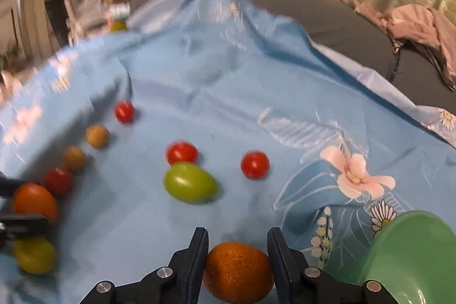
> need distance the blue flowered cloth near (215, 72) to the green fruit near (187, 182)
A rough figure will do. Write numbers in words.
Two hundred one millimetres.
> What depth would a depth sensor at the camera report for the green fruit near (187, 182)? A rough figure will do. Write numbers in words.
One hundred sixty-four millimetres.
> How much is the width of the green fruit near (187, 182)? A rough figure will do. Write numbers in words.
Forty-three millimetres.
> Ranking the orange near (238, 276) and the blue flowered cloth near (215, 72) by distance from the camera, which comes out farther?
The blue flowered cloth.
